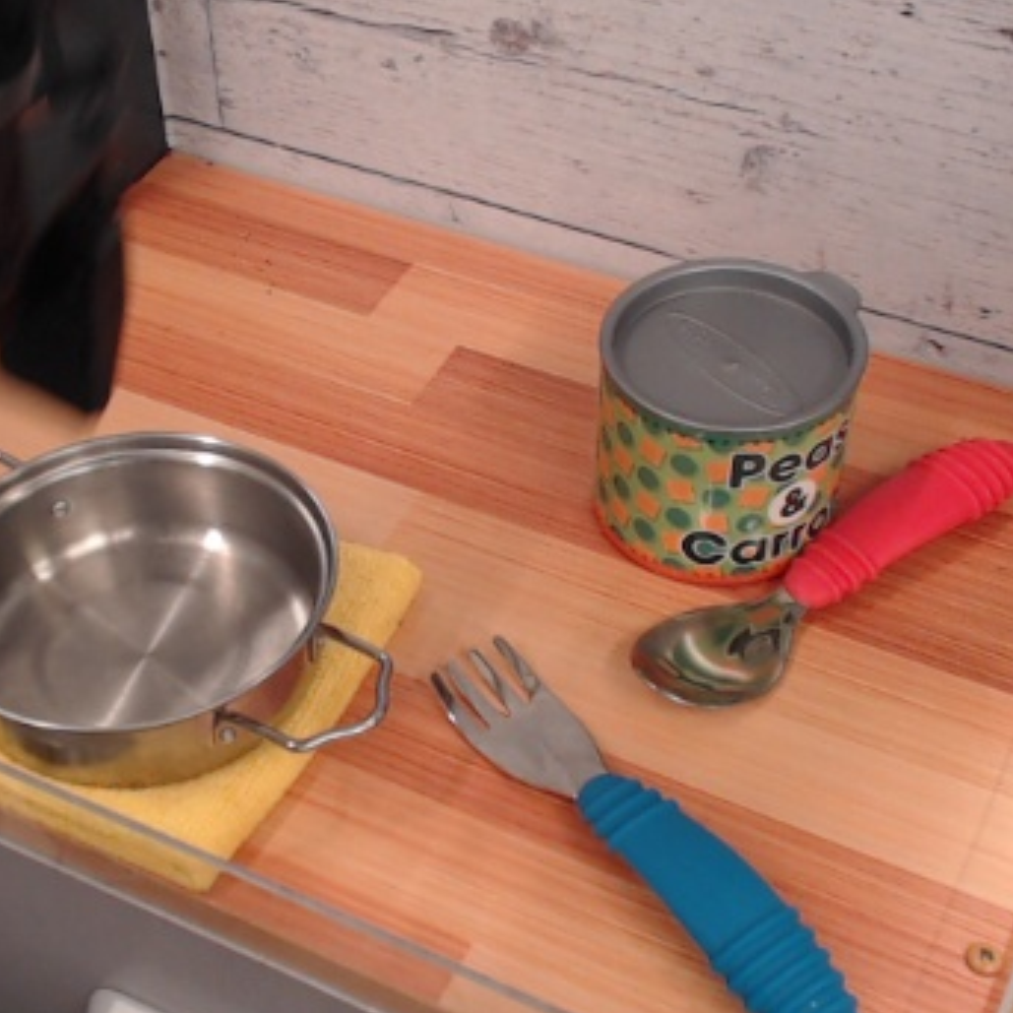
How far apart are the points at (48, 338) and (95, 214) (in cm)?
3.5
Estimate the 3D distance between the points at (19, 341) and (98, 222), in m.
0.043
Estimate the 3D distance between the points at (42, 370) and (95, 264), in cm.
4.2
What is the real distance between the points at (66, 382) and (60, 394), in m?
0.005
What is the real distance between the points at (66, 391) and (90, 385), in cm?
0.9
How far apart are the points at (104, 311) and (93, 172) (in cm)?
2.8
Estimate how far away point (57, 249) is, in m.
0.360
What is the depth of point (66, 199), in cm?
35.7
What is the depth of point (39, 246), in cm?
35.8
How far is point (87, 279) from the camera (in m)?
0.362
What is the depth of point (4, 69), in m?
0.293
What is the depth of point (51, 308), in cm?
37.7
